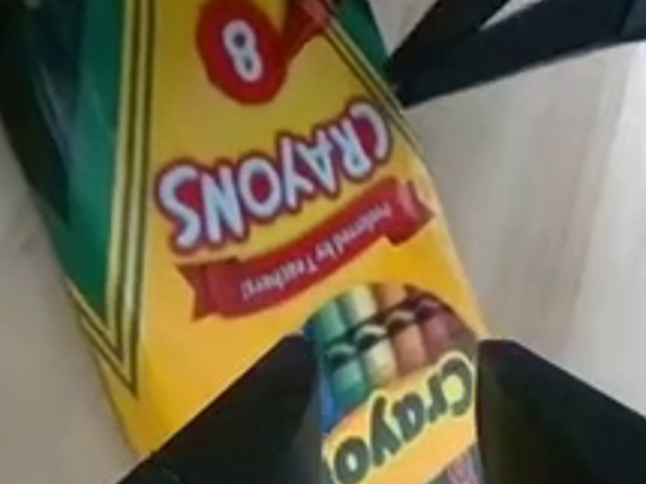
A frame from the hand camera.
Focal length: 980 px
### If you stretched a string from the point at [232, 187] straight to the point at [268, 245], how long would it be in centimetres?
Around 1.0 cm.

### If you stretched a string from the point at [635, 422] straight to the point at [485, 296], how long would it be in centimetres?
Around 11.7 cm.

### If you stretched a string from the point at [253, 148] straight to the point at [160, 287], how long would it be in centimetres?
Around 2.8 cm.

### farther from camera: the point at [7, 368] or the point at [485, 296]?
The point at [485, 296].

### Please report the distance between the lens and the point at [268, 245]. Use centimetres.
Around 14.8 cm.

### please estimate depth for the point at [635, 422]
Use centimetres.
Around 8.3 cm.

### Is the point at [160, 287] at less than 28 cm from the camera?
Yep.

### How far is the point at [253, 148] from me, looking through this camera in centimetres?
Around 14.9 cm.

